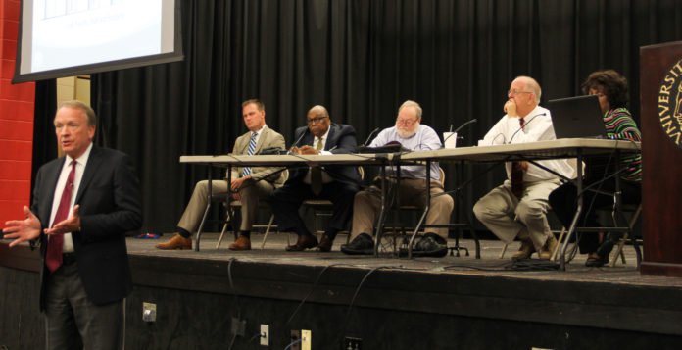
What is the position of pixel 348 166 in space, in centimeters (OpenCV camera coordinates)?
(4, -5, 400)

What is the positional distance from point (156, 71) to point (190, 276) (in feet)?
13.4

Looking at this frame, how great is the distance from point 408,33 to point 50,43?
11.4 ft

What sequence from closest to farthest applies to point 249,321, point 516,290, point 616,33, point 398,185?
point 516,290 → point 249,321 → point 398,185 → point 616,33

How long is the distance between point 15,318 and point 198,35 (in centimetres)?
377

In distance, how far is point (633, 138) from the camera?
2.94 meters

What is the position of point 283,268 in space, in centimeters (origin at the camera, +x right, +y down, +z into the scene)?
(-25, 41, 287)

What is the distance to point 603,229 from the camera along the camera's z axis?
2.77 meters

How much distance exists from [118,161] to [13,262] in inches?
92.7

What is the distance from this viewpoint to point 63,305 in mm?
2248

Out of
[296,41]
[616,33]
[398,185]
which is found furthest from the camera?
[296,41]

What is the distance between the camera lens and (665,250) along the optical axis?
2318 millimetres

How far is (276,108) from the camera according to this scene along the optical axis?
23.4ft

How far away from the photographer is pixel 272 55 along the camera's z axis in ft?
23.3

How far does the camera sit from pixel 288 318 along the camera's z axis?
9.39ft

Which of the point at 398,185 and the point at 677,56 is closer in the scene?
the point at 677,56

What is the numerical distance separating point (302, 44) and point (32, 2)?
8.60 ft

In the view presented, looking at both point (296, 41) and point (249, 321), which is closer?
point (249, 321)

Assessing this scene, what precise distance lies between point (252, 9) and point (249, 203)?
3.56 meters

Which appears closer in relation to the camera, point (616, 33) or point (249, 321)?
point (249, 321)

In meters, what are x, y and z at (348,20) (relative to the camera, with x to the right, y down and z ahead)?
(0.08, -1.66, 7.02)

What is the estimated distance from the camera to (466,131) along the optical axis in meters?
6.65

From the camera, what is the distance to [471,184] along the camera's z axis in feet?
20.9
